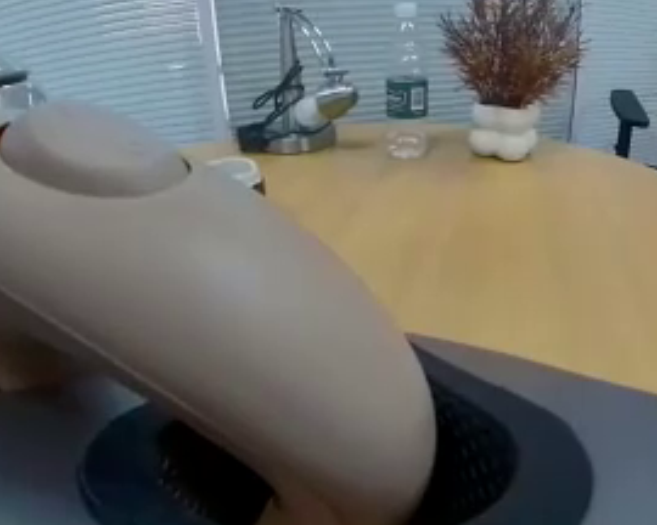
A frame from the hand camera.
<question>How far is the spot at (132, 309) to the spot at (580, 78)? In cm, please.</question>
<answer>About 129.6 cm</answer>
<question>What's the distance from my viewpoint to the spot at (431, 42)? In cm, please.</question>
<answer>About 78.5 cm</answer>
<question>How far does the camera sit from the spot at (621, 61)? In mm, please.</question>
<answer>About 895 mm</answer>
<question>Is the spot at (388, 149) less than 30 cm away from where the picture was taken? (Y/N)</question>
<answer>N</answer>
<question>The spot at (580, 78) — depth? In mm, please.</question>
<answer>About 900 mm</answer>
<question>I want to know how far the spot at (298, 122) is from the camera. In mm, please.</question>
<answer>About 579 mm</answer>
